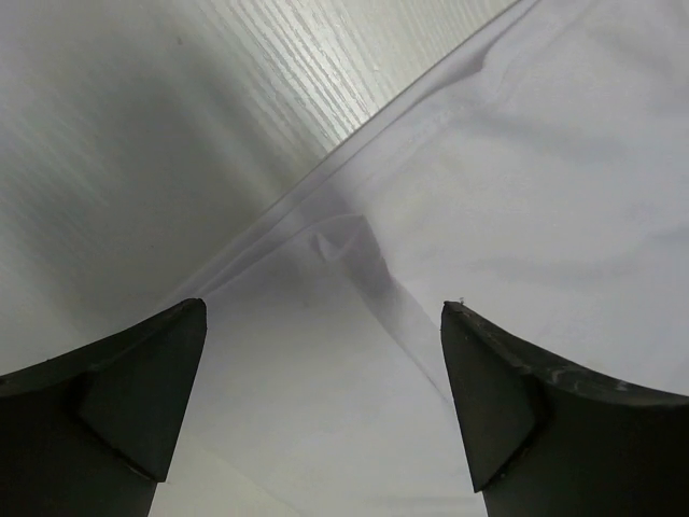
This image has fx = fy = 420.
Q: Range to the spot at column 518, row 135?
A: Approximately 191mm.
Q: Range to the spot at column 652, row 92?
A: Approximately 197mm.
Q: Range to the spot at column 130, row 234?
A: Approximately 171mm.
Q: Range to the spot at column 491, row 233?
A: Approximately 208mm.
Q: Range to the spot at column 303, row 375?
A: Approximately 217mm.
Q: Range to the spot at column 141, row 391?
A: Approximately 103mm.
